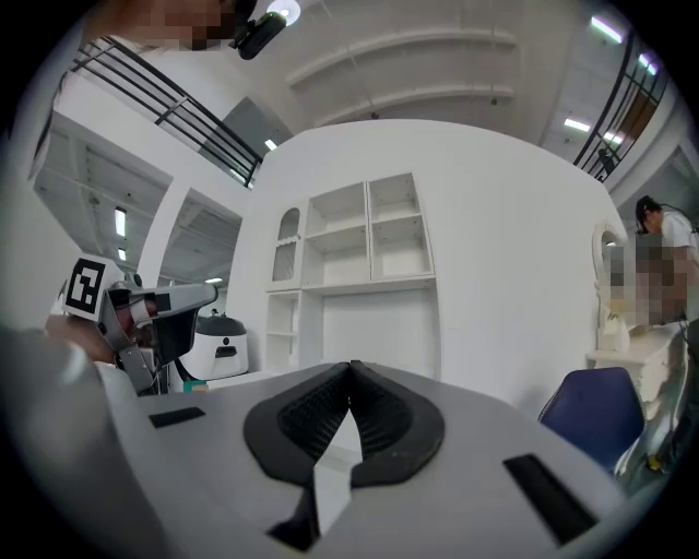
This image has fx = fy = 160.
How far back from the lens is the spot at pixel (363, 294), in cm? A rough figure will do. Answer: 100 cm.
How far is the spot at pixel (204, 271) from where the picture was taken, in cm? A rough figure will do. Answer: 439 cm.
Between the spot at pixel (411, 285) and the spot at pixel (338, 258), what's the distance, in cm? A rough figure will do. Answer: 54 cm.
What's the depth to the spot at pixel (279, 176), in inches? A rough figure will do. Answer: 68 in.
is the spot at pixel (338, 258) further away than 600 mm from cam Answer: Yes.
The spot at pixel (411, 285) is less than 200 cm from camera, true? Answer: Yes.
